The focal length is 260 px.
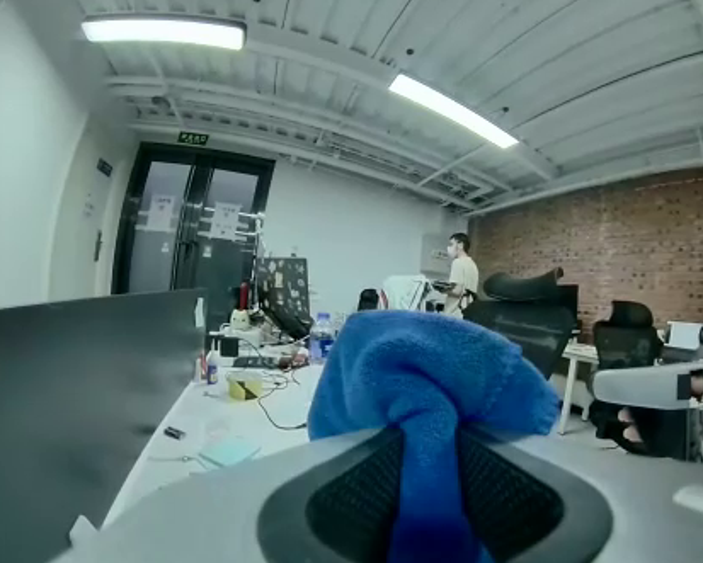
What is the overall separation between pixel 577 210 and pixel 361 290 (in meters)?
3.032

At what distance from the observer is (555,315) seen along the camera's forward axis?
652mm

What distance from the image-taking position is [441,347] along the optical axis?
8.9cm

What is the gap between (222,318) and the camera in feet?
10.836

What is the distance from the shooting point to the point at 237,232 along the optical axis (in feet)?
11.111

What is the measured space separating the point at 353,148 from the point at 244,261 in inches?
78.81

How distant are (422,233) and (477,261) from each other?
99.7 cm

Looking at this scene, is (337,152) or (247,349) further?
(337,152)

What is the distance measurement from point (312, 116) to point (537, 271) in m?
3.173

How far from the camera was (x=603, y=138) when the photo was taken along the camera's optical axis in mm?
1683

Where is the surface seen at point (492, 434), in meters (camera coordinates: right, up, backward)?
(0.047, -0.055, -0.072)

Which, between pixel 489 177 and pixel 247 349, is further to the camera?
pixel 489 177

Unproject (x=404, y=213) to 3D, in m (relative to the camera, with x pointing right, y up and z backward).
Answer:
(0.792, 1.077, -3.921)

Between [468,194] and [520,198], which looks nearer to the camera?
[520,198]

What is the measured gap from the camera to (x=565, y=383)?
179.9 centimetres

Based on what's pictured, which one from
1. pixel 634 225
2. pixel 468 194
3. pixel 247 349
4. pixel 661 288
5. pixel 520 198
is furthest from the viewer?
pixel 468 194

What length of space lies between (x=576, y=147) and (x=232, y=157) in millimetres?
4224

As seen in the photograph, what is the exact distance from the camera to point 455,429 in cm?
8.3

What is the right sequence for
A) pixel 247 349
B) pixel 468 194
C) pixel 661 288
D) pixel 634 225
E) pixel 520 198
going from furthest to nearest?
pixel 468 194 → pixel 520 198 → pixel 634 225 → pixel 661 288 → pixel 247 349

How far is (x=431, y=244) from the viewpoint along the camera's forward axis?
13.154 feet

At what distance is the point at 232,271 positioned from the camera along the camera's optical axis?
132.27 inches

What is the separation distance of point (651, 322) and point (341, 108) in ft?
11.009

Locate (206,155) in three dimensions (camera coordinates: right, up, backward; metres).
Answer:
(-1.991, 1.665, -3.265)
